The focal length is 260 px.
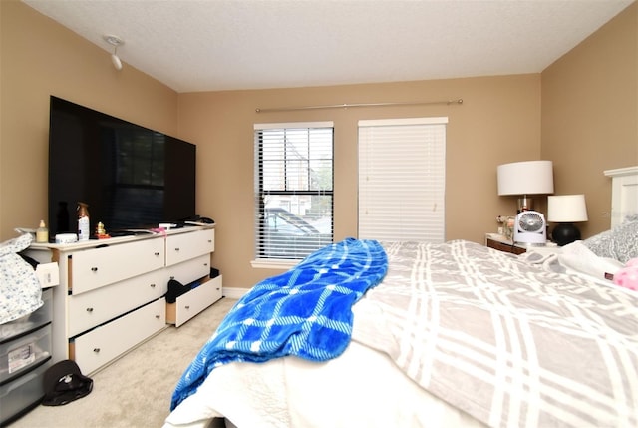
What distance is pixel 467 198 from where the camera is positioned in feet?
9.45

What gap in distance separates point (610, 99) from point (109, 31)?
3.93 m

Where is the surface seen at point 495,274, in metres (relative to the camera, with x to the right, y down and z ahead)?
(0.88, 0.30, 1.29)

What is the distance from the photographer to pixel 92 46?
224 centimetres

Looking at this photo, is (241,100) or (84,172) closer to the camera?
(84,172)

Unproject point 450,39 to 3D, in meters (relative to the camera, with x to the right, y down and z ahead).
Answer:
(1.09, -1.45, 2.17)

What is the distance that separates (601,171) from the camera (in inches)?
81.0

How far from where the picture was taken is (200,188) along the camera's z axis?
3252 millimetres

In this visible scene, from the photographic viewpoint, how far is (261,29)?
2.06 m

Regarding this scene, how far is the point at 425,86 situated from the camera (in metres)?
2.88

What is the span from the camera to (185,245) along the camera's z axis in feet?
8.45

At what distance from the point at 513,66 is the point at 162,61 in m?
3.46

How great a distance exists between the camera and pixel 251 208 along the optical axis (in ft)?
10.5

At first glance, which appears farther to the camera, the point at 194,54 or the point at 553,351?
the point at 194,54

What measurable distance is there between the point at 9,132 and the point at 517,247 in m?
3.90

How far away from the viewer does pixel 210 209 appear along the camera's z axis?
3256 mm

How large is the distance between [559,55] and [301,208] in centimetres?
291

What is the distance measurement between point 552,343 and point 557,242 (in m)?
2.00

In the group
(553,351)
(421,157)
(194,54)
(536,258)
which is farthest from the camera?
(421,157)

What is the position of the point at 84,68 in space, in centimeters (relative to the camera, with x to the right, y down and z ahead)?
(-196, -121, 217)

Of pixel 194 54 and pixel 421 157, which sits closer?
pixel 194 54

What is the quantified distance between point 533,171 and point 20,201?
399 centimetres

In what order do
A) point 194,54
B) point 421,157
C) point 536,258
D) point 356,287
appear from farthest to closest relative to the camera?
point 421,157
point 194,54
point 536,258
point 356,287
